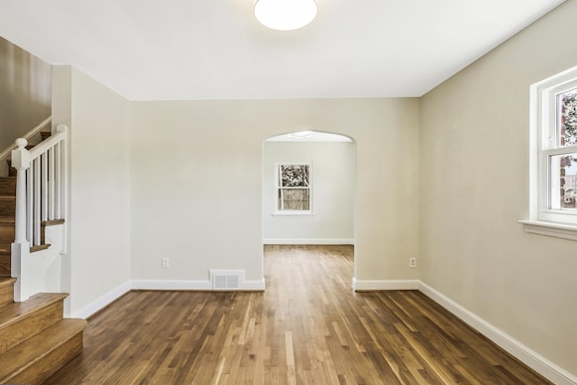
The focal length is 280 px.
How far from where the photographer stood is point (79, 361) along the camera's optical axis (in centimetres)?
204

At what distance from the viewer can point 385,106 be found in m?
3.71

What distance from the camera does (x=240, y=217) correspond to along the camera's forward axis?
3654 mm

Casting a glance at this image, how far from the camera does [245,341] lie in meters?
2.40

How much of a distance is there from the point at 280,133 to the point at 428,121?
187 centimetres

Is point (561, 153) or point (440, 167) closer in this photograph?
point (561, 153)

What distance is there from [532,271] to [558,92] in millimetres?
1295

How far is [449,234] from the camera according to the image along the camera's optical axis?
3119 mm

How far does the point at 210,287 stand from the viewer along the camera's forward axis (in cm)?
363

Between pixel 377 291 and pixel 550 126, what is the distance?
8.15 ft

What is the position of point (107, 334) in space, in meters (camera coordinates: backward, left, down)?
(-2.45, 1.65, 1.30)

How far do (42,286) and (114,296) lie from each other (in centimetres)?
109

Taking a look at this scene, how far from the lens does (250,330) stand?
259 centimetres

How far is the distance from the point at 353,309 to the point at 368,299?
1.24ft

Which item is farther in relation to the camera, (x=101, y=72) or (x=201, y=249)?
(x=201, y=249)

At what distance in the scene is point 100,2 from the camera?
5.78ft

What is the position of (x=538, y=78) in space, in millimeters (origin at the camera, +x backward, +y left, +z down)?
(-2072, -1794, -815)

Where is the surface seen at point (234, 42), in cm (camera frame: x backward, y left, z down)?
(-227, 45, -124)

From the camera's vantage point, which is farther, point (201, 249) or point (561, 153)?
point (201, 249)

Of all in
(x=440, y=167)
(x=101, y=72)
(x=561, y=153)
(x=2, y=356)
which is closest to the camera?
(x=2, y=356)

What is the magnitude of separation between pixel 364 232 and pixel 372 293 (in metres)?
0.78

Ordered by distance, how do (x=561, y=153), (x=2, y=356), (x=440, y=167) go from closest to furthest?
(x=2, y=356) < (x=561, y=153) < (x=440, y=167)

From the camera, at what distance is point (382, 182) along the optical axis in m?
3.72
